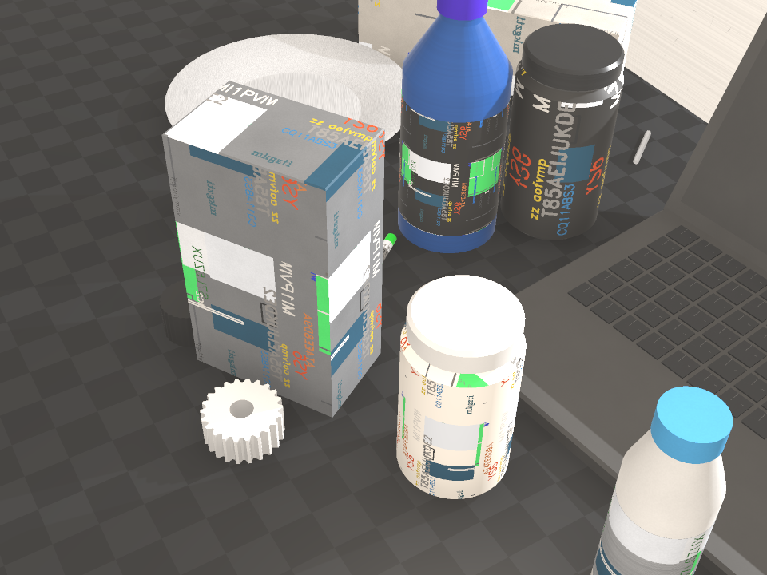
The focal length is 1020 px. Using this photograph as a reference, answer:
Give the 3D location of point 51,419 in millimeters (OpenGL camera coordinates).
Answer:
(-188, -75, -578)

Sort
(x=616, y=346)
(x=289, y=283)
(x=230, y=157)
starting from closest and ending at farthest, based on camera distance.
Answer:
(x=230, y=157) → (x=289, y=283) → (x=616, y=346)

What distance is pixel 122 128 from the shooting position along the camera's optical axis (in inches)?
31.28

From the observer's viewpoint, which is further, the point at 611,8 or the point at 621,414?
the point at 611,8

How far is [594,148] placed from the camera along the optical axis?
0.65 metres

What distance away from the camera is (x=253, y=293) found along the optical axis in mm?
546

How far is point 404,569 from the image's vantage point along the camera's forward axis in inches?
20.06

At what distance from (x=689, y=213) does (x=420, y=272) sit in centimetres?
19.1

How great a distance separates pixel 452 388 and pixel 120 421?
8.25 inches

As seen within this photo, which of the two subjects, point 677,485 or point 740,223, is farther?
point 740,223

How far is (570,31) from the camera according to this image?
645 millimetres

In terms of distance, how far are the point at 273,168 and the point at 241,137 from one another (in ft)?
0.10

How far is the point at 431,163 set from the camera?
2.112 feet

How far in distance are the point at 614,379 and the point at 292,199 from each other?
0.745 ft

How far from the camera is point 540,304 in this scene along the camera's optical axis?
63.6 centimetres

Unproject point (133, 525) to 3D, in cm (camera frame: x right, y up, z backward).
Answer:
(-12.9, -12.3, -52.7)

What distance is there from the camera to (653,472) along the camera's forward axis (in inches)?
16.51
